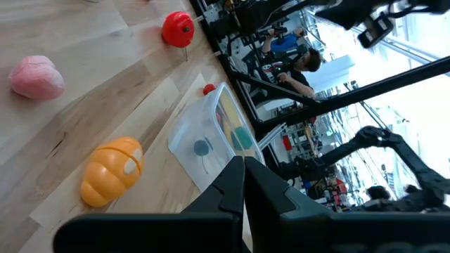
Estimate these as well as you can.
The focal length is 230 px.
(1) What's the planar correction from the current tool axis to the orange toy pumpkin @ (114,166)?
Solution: left 10.2cm, then down 3.8cm
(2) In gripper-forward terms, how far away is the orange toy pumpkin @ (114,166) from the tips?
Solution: 6.9cm
